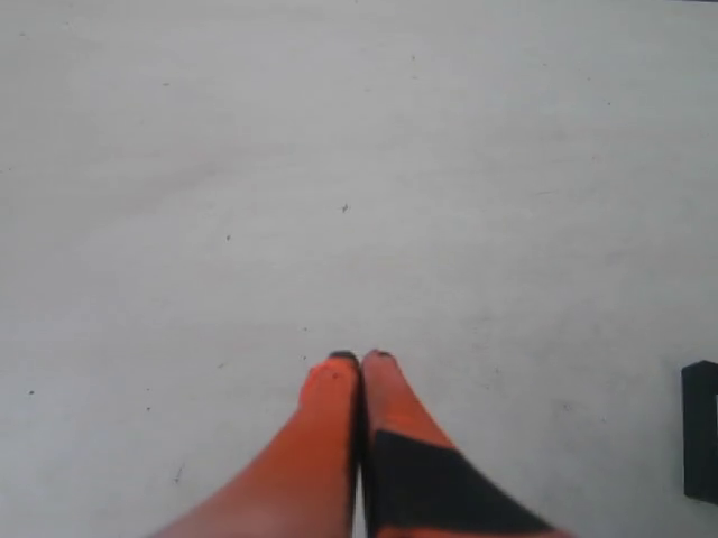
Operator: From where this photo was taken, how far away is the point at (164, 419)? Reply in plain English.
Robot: The point at (164, 419) lies at roughly 12 inches from the camera.
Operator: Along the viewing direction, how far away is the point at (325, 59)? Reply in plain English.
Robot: The picture puts the point at (325, 59) at a depth of 18 inches.
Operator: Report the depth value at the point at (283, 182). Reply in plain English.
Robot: The point at (283, 182) has a depth from the camera of 16 inches.
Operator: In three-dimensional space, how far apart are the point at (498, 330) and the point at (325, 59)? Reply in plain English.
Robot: The straight-line distance between the point at (498, 330) and the point at (325, 59) is 10 inches.
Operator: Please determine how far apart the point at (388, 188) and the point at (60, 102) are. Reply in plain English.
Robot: The distance separating the point at (388, 188) and the point at (60, 102) is roughly 10 inches.
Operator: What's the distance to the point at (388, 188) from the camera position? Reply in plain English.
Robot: The point at (388, 188) is at a depth of 16 inches.
